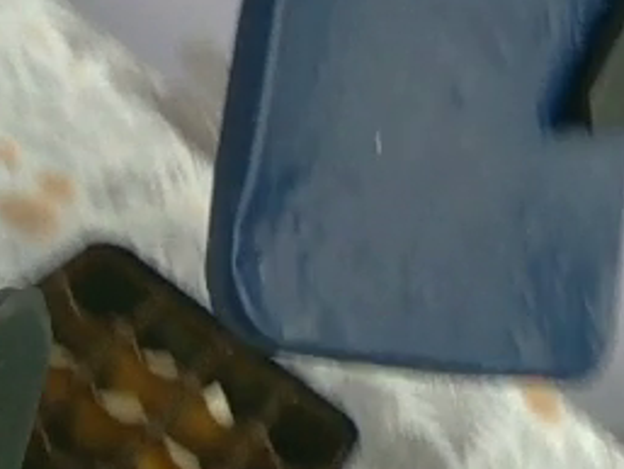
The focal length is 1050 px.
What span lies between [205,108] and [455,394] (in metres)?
0.32

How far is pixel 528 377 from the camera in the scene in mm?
363

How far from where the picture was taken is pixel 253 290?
0.921ft

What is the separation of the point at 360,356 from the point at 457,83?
0.09 meters

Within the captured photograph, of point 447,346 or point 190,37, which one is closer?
point 447,346

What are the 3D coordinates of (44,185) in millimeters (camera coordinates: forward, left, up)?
(698, 176, 33)

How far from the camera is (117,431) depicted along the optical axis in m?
0.51

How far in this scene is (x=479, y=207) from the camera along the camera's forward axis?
342 mm

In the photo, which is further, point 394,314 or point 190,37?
point 190,37

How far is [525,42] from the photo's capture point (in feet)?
1.16

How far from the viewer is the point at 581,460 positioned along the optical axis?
0.81 meters

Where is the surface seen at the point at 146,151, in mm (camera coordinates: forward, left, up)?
(801, 125, 64)

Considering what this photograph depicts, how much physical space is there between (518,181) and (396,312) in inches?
2.83

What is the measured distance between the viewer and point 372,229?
309 mm

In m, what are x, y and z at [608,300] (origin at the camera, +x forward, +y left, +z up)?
(0.392, -0.112, -0.025)

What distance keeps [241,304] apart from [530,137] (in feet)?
0.44

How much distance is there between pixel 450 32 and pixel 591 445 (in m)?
0.58

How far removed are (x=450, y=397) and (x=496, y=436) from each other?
0.144 ft

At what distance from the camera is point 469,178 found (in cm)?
33.7

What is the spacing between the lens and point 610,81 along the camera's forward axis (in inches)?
14.87
